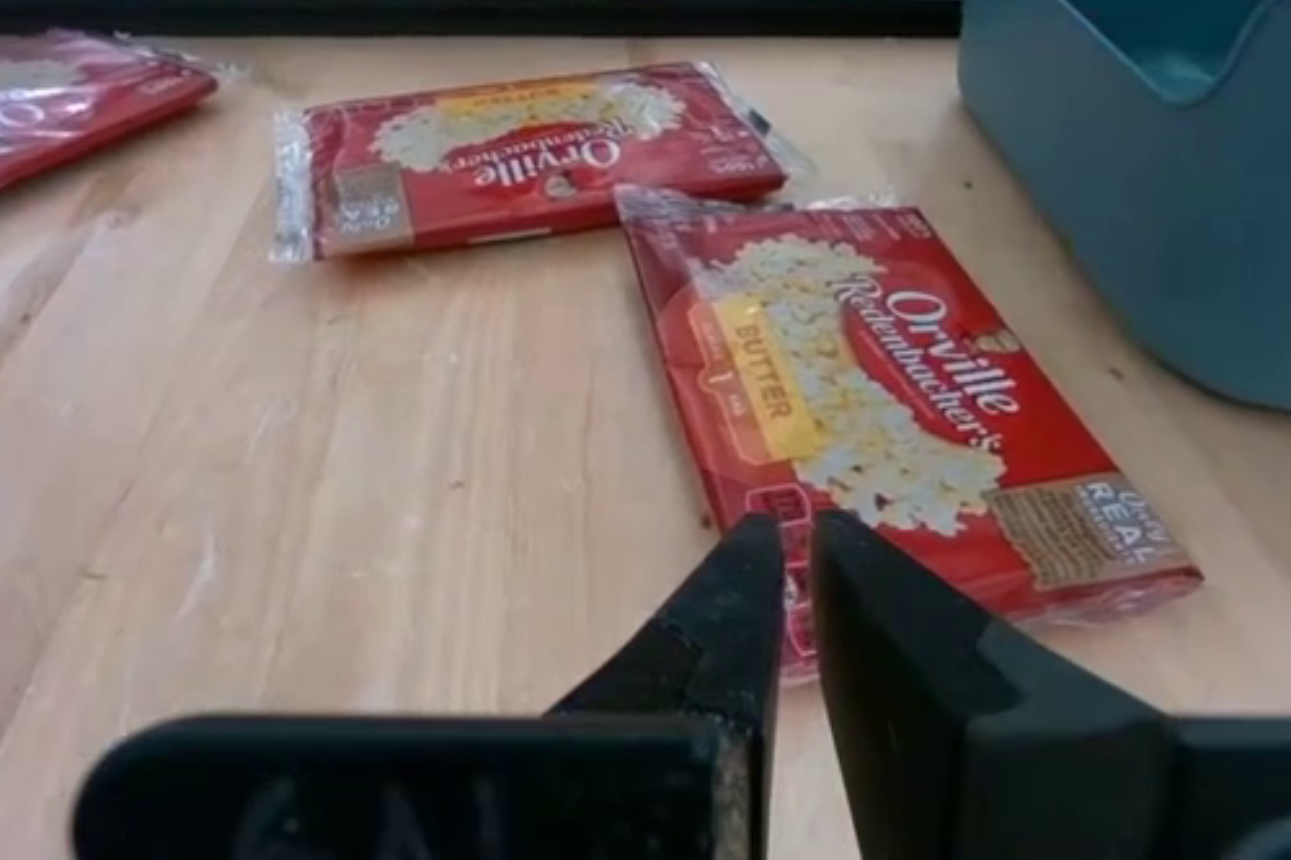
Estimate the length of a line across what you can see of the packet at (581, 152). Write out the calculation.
Physical size ≈ 17.4 cm
Endpoints: (279, 188), (767, 130)
Apparent size = √((767 - 279)² + (188 - 130)²) = 491 px
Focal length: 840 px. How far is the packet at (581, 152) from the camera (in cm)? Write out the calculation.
Distance from the camera = focal length × physical size / apparent size = 840 × 17.4 / 491 = 29.8 cm
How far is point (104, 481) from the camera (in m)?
0.201
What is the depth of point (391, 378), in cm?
23.2
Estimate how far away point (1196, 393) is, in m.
0.244
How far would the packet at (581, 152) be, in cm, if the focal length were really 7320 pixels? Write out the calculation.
Distance from the camera = focal length × physical size / apparent size = 7320 × 17.4 / 491 = 259.4 cm
